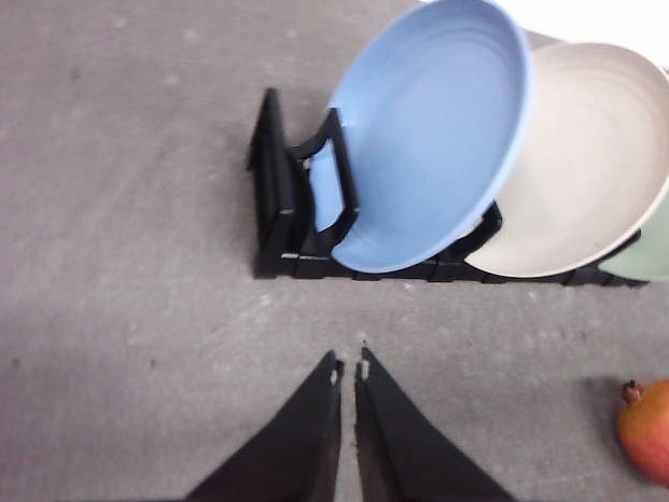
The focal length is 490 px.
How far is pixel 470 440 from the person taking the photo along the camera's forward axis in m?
0.346

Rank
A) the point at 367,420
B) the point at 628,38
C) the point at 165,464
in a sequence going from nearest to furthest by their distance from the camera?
the point at 367,420 < the point at 165,464 < the point at 628,38

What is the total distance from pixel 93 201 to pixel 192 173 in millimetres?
78

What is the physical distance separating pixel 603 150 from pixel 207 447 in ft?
1.177

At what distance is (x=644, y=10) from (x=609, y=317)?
24.10 inches

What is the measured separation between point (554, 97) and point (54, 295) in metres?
0.413

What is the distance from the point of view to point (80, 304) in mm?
315

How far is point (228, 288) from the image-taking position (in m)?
0.355

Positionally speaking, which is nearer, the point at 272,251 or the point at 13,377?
the point at 13,377

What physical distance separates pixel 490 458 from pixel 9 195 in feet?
1.241

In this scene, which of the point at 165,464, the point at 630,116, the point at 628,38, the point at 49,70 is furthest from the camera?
the point at 628,38

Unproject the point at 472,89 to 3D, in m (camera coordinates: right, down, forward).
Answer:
(0.094, -0.110, 0.332)

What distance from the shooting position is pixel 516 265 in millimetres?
385

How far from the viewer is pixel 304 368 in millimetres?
339

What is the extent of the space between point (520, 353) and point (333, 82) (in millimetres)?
338

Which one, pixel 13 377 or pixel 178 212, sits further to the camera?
pixel 178 212

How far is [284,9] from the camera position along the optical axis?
23.11 inches

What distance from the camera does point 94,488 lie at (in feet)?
0.864

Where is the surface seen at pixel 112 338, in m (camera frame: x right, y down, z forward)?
(-0.137, 0.054, 0.310)

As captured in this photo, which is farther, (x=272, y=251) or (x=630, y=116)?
(x=630, y=116)

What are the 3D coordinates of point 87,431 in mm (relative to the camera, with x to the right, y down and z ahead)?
(-136, 100, 277)

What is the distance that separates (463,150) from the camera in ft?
1.068

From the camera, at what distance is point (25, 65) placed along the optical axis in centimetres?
41.0
